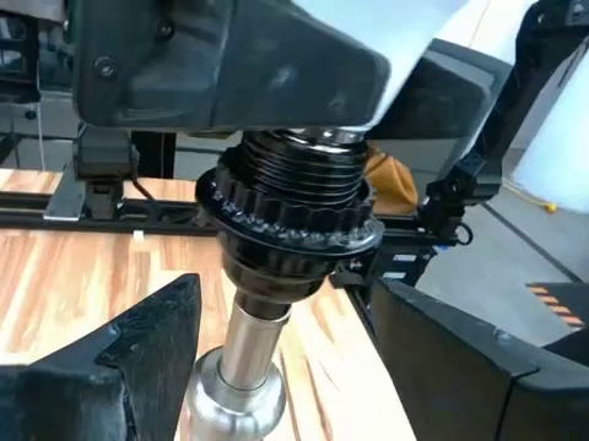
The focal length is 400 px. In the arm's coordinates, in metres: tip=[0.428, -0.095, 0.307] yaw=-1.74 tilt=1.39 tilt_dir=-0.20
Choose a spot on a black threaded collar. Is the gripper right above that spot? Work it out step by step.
Black threaded collar: at (293, 195)
Going straight down, the gripper lands at: (275, 293)
Gap right in the image ~ -0.001 m
Gap up in the image ~ 0.004 m
Image right, in the arm's axes = (cos(yaw), sin(yaw)) = (cos(-1.74), sin(-1.74)) = (-0.168, -0.986)
Image up, in the arm's axes = (-sin(yaw), cos(yaw)) = (0.986, -0.168)
Move = gap right * image right + gap up * image up = -0.001 * (-0.168, -0.986) + 0.004 * (0.986, -0.168) = (0.004, 0.000) m
New position = tip + move = (0.428, -0.095) + (0.004, 0.000) = (0.432, -0.095) m
Distance to move = sqrt(0.004**2 + 0.000**2) = 0.004 m
Lined up (within 0.02 m)? 0.004 < 0.02, so yes
